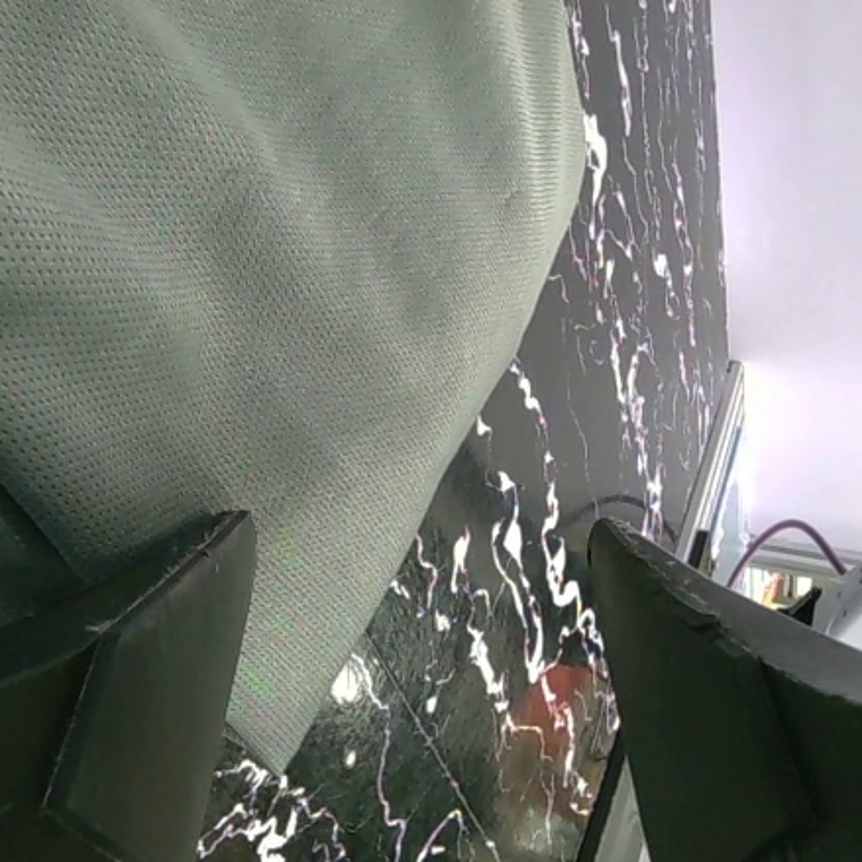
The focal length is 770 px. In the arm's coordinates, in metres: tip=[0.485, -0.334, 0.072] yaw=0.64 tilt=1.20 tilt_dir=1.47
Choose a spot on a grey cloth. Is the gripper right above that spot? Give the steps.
Grey cloth: at (181, 238)
Spot straight below the gripper: (308, 516)
Offset right in the image ~ -0.031 m
Offset up in the image ~ 0.054 m
Image right, in the arm's axes = (cos(yaw), sin(yaw)) = (cos(0.64), sin(0.64)) = (0.802, 0.597)
Image up, in the arm's axes = (-sin(yaw), cos(yaw)) = (-0.597, 0.802)
Move = offset right * image right + offset up * image up = -0.031 * (0.802, 0.597) + 0.054 * (-0.597, 0.802) = (-0.057, 0.025) m
Goal = tip + move = (0.485, -0.334) + (-0.057, 0.025) = (0.428, -0.309) m
Distance to move = sqrt((-0.057)**2 + 0.025**2) = 0.062 m
Lined up (within 0.02 m)? 0.062 >= 0.02, so no
